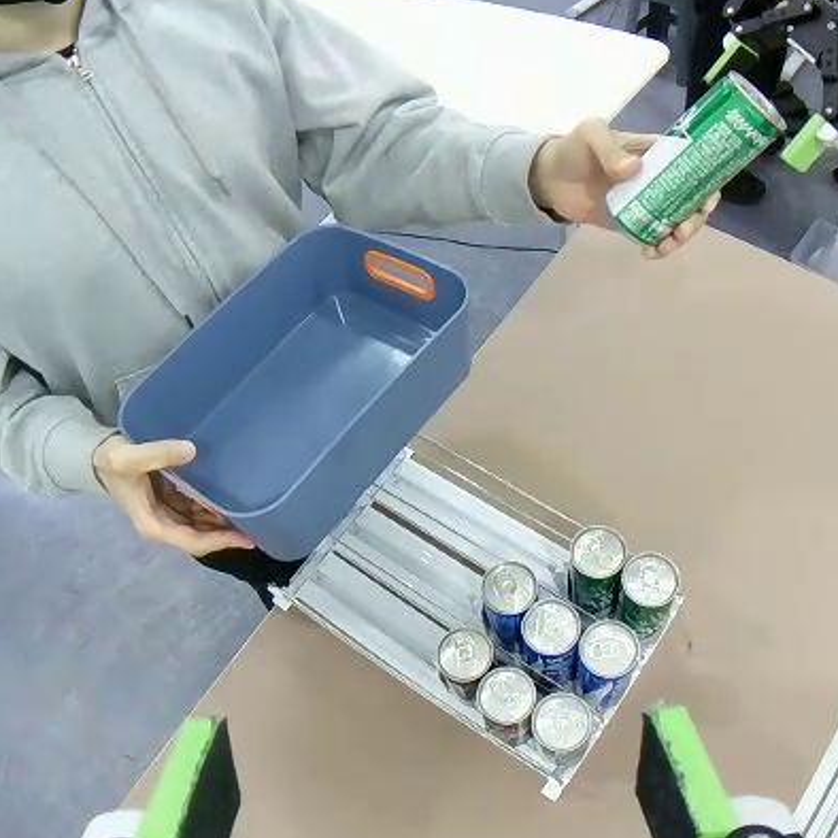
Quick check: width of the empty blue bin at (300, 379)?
29.1 centimetres
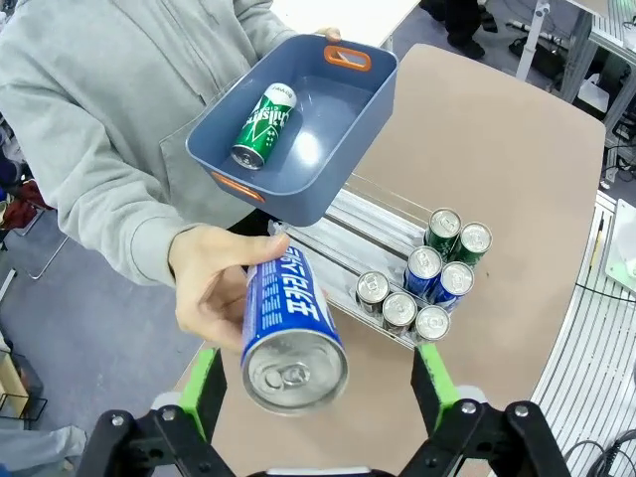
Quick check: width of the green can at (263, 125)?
5.1 centimetres
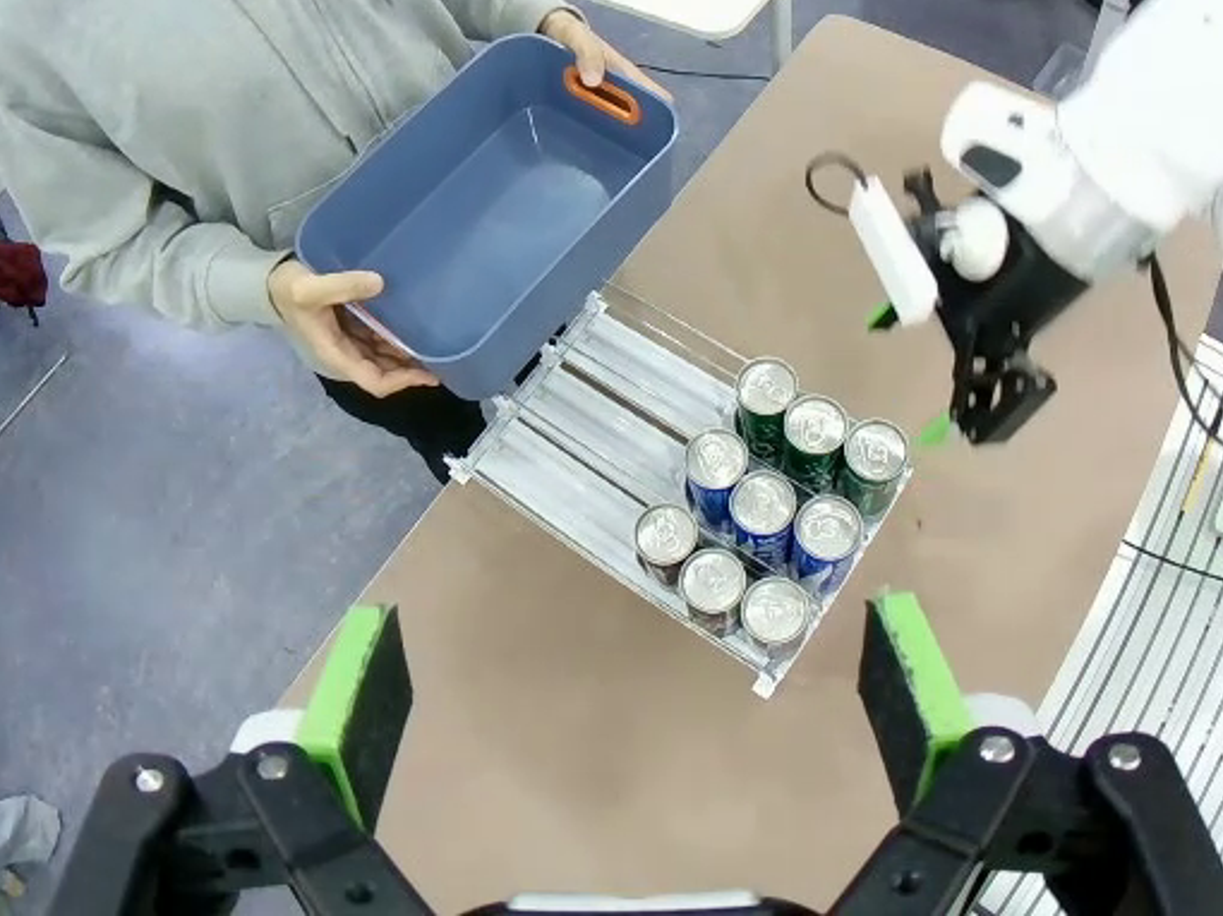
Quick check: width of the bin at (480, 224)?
27.3 centimetres
